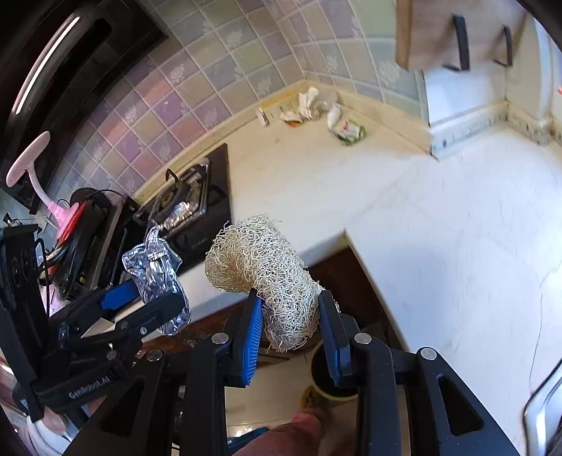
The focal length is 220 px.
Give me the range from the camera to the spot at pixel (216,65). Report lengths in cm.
59.7 centimetres
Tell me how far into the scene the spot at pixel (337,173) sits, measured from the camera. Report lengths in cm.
39.4 centimetres
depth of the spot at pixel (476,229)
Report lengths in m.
0.217 metres
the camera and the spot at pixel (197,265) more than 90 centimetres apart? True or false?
false
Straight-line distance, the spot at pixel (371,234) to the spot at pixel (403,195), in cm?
8.6 centimetres
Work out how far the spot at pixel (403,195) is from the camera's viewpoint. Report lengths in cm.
30.3 centimetres
